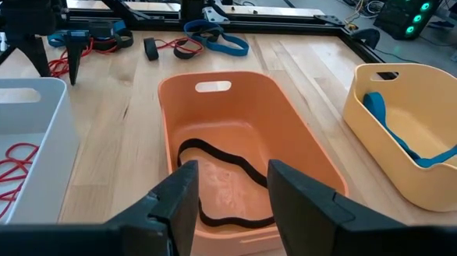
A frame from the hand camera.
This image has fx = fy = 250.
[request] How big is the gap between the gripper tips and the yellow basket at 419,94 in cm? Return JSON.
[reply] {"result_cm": 42.2}
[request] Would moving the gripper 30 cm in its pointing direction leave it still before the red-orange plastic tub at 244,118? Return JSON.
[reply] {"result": false}
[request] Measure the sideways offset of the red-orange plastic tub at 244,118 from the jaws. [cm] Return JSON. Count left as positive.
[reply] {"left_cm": -4.2}
